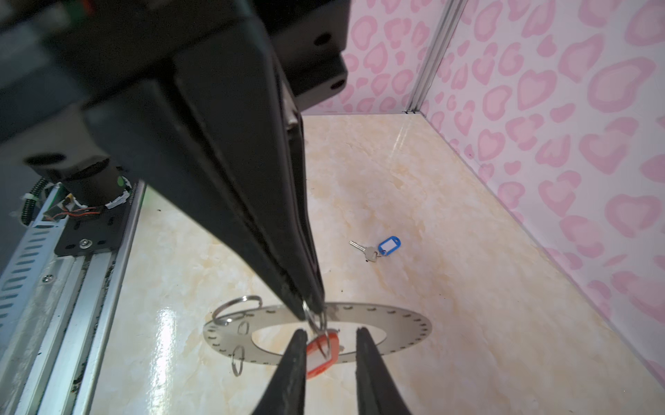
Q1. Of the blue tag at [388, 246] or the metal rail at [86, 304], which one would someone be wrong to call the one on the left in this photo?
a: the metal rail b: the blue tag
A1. b: the blue tag

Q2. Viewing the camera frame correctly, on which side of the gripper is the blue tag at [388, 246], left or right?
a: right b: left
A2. a: right

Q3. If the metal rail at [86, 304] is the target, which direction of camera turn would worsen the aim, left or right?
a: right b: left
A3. a: right

